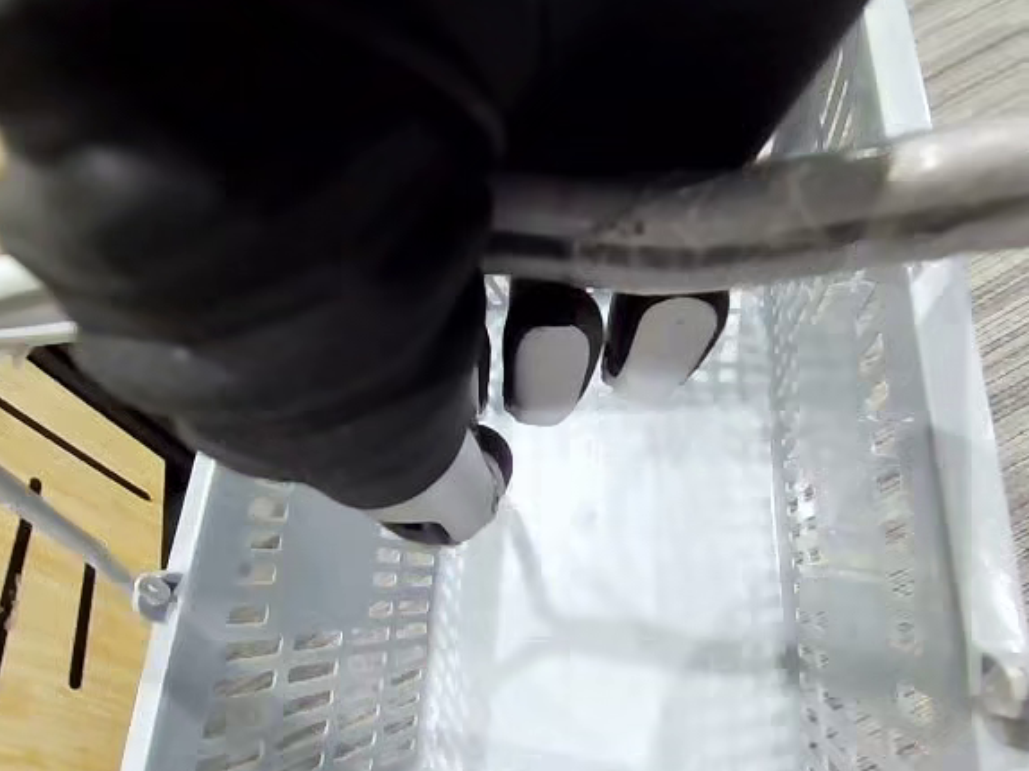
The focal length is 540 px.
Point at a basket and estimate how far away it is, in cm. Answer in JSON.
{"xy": [732, 597], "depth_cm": 31.1}
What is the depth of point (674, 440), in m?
0.345
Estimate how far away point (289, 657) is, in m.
0.266
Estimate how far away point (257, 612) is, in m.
0.249
